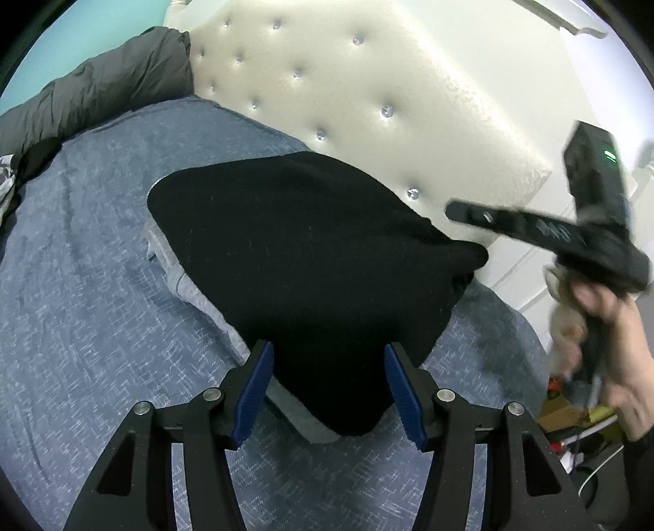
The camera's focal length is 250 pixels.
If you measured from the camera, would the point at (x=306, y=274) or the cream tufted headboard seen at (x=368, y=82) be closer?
The point at (x=306, y=274)
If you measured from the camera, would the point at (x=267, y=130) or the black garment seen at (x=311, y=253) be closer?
The black garment seen at (x=311, y=253)
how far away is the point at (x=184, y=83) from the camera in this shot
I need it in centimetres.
46.4 cm
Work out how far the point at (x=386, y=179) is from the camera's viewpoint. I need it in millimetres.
379 mm
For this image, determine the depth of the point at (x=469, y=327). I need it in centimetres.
27.1 cm
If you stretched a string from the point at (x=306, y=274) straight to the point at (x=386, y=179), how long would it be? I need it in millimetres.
294 mm
